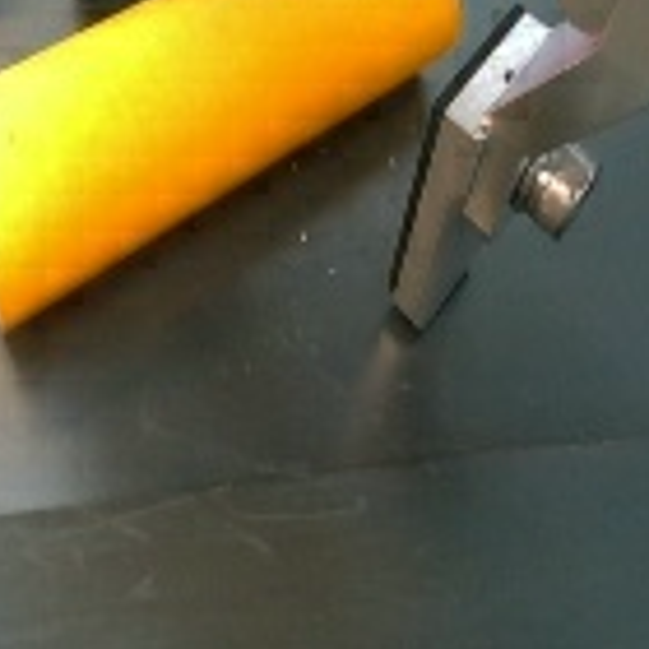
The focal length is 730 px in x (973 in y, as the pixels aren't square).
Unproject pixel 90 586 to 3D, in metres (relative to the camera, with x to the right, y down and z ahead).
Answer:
(-0.028, 0.023, 0.085)

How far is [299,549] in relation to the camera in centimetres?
9.3

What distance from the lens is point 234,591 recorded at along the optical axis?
8.5cm

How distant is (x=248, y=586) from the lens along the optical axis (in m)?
0.086

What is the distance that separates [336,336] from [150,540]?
0.050 metres

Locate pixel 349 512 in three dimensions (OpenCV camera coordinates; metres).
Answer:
(0.003, 0.019, 0.100)

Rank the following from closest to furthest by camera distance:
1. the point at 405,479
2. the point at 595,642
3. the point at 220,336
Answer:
the point at 595,642 → the point at 405,479 → the point at 220,336

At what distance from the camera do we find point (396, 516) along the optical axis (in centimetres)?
9.9

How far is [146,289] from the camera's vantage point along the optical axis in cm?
12.9

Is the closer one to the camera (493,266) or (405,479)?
(405,479)

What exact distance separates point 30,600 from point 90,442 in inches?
1.37

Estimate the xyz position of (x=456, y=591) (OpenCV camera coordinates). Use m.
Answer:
(0.015, 0.023, 0.088)

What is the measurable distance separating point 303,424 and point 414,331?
25 mm

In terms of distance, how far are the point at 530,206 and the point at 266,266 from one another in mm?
47

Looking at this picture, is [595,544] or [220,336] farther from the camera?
[220,336]

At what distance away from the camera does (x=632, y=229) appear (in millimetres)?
152

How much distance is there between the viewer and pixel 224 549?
3.61 inches

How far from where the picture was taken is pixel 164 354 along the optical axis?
0.408 feet

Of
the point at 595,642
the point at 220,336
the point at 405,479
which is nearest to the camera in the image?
the point at 595,642

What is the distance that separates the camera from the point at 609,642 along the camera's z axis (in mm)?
83

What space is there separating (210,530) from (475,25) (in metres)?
0.115

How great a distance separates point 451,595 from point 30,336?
0.077 m
